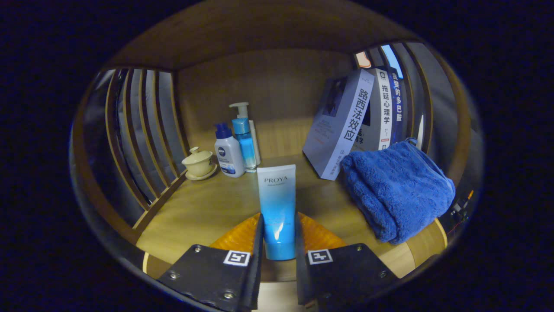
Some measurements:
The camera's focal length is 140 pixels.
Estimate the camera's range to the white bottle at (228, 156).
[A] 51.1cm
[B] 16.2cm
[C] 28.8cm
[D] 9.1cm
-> [C]
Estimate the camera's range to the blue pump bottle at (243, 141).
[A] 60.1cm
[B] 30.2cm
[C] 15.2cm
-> [B]
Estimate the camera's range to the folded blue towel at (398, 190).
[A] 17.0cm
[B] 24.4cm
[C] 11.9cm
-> [C]
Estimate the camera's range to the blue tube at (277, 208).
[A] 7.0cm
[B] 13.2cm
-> [B]
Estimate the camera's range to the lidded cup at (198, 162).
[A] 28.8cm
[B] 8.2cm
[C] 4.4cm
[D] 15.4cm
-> [A]
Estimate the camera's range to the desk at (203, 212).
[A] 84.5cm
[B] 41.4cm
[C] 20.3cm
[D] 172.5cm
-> [C]
